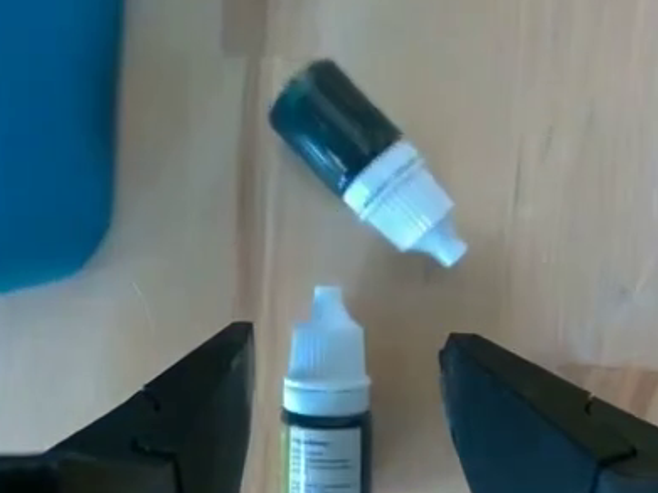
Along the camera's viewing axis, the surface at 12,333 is 13.8 centimeters out.
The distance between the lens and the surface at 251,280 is 13.4 centimeters.
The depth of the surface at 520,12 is 13.5 centimeters.
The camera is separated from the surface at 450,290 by 12.9 centimeters.
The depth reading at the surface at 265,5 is 14.2 centimeters.
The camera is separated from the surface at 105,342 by 13.5 centimeters.
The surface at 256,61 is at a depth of 14.0 centimeters.
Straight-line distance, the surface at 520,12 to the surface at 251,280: 9.3 centimeters.
